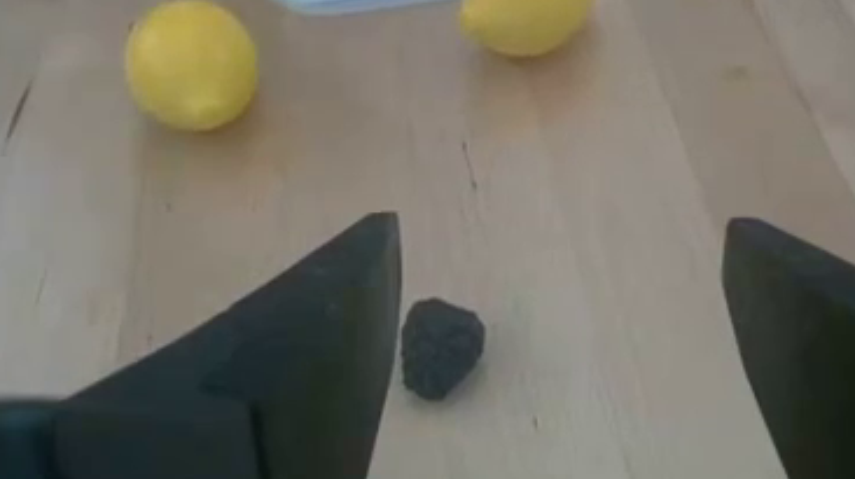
### Is the tool tip left of the dark berry at (440, 351)?
No.

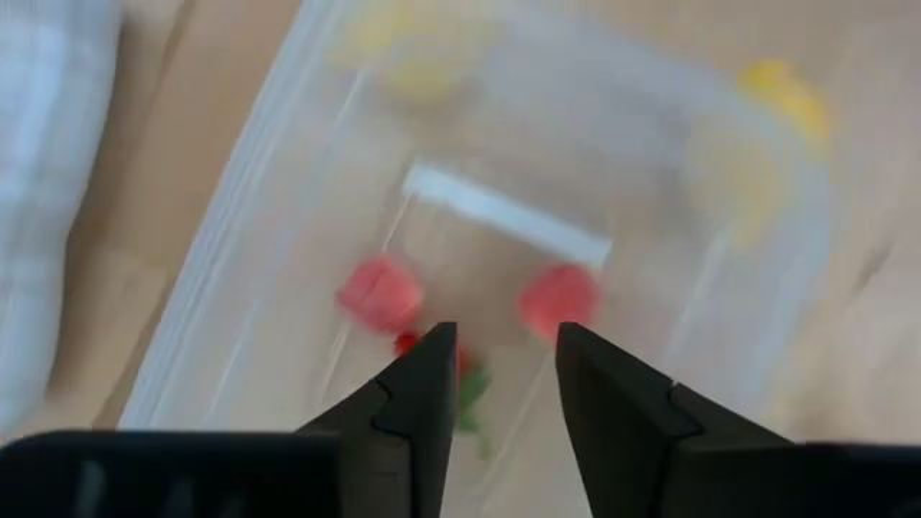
### Is the tool tip left of the container at (289, 189)?
No.

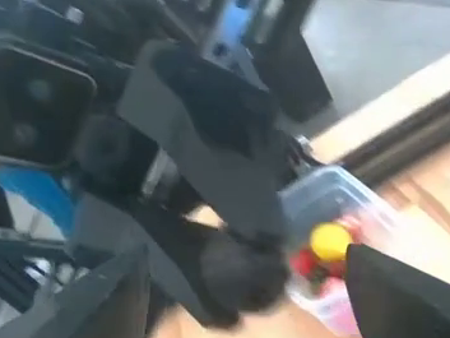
### Is the tool tip left of the tupperware at (333, 209)?
Yes.

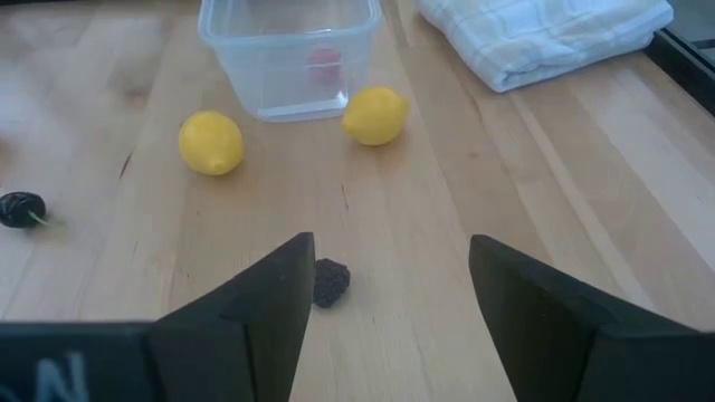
### Is the tool tip left of the small dark cherry at (330, 283)?
No.

